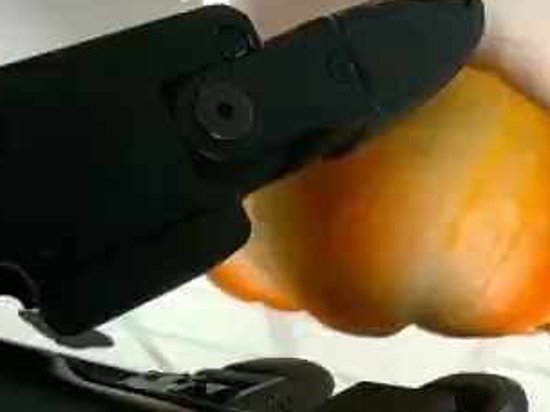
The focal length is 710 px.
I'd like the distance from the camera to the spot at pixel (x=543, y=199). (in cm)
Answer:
12.7 cm
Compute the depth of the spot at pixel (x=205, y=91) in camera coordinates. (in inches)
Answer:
3.2 in
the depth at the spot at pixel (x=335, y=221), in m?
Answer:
0.119 m
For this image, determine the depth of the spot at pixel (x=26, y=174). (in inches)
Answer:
2.9 in
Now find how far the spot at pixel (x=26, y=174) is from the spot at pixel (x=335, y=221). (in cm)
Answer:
5.7 cm
